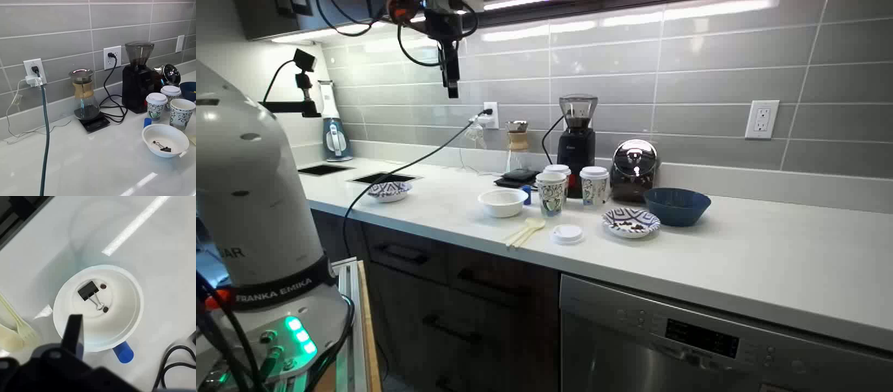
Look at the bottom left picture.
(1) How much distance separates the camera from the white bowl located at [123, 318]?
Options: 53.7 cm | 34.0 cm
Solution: 53.7 cm
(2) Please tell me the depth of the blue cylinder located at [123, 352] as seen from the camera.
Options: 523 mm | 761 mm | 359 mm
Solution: 523 mm
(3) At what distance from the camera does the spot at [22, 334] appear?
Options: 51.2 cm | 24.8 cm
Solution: 51.2 cm
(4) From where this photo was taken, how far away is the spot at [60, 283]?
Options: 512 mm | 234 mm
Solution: 512 mm
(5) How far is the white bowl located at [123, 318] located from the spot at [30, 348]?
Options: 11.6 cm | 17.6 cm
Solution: 17.6 cm
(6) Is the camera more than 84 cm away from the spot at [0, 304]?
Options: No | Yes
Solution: No
